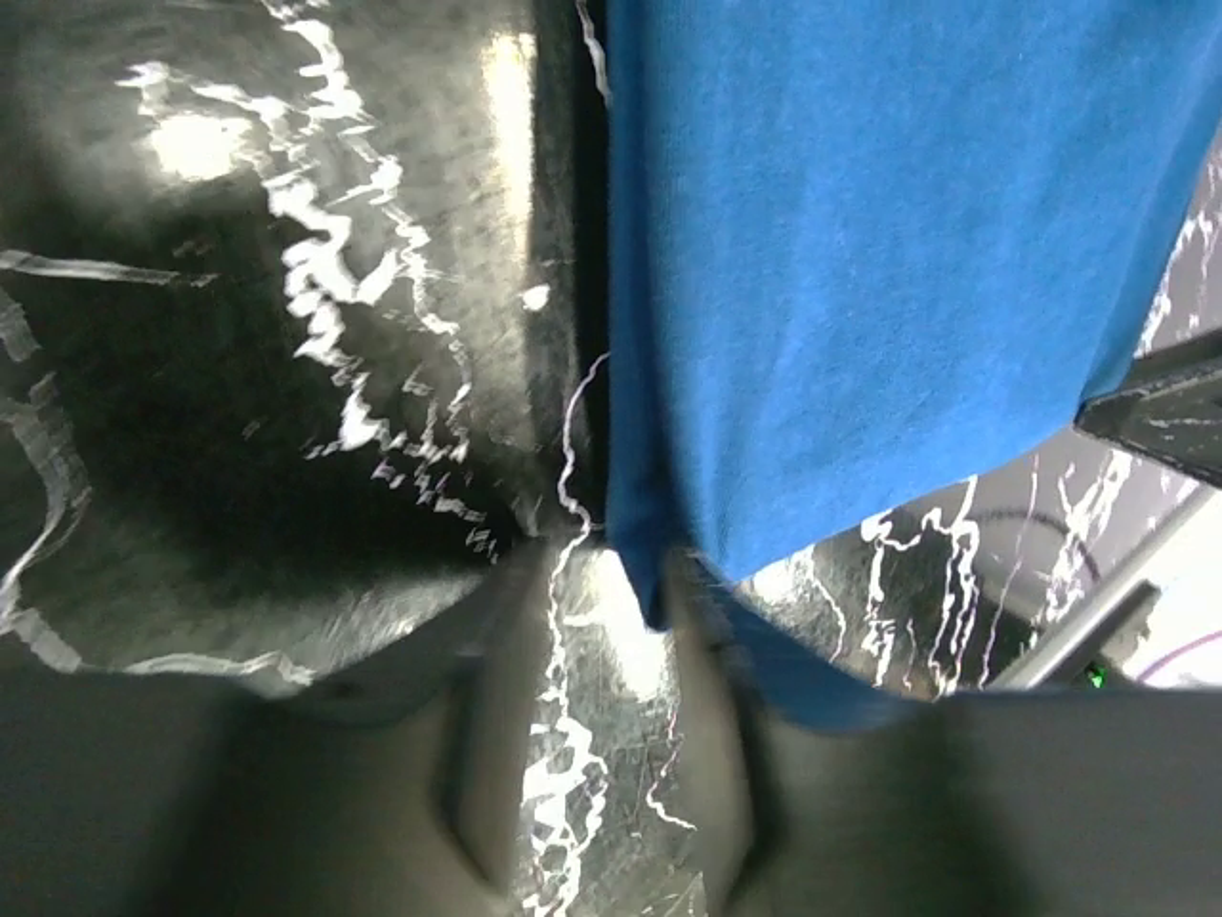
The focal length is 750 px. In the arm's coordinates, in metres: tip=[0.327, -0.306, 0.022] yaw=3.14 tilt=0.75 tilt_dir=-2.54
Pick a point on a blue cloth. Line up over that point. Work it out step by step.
Blue cloth: pixel (898, 214)
Spot straight below the gripper: (572, 537)
Gap right in the image ≈ 0.067 m
Gap up in the image ≈ 0.062 m
Image right, in the arm's axes = (cos(yaw), sin(yaw)) = (cos(3.14), sin(3.14)) = (-1.000, 0.002)
Image up, in the arm's axes = (-sin(yaw), cos(yaw)) = (-0.002, -1.000)
Move = gap right · image right + gap up · image up = 0.067 · (-1.000, 0.002) + 0.062 · (-0.002, -1.000) = (-0.067, -0.062) m
New position = tip + move = (0.327, -0.306) + (-0.067, -0.062) = (0.260, -0.368) m
Distance to move = √((-0.067)² + (-0.062)²) = 0.091 m
Already lined up (within 0.02 m)? 0.091 ≥ 0.02, so no
